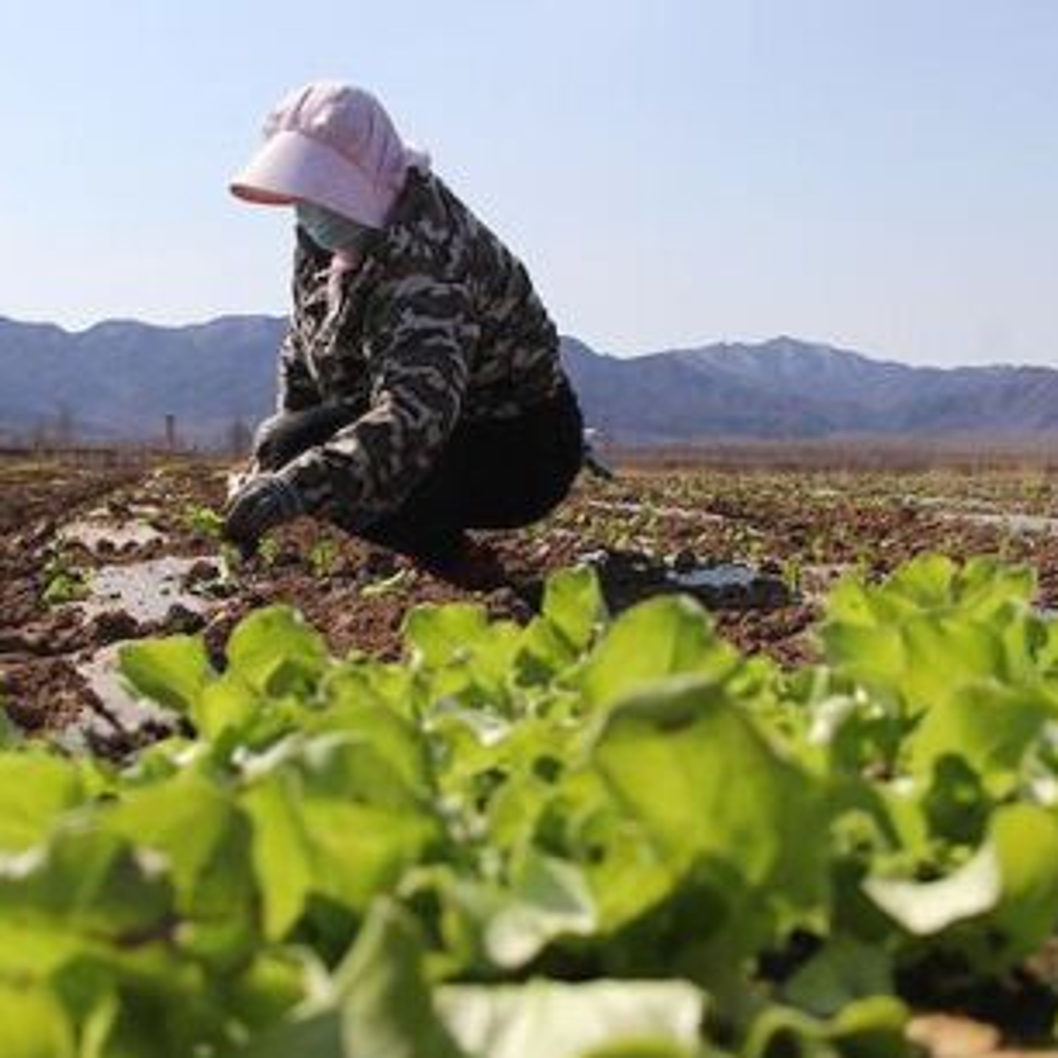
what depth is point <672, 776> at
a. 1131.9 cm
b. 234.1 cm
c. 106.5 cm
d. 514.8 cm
b
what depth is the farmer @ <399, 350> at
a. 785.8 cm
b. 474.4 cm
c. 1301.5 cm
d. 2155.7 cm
b
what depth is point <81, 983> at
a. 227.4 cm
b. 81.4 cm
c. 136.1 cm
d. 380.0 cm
a
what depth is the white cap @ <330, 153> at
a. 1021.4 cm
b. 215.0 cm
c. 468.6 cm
c
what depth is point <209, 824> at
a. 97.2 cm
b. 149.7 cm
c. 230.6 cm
c
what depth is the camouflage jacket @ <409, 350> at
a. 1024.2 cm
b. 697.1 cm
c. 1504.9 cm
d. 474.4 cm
d
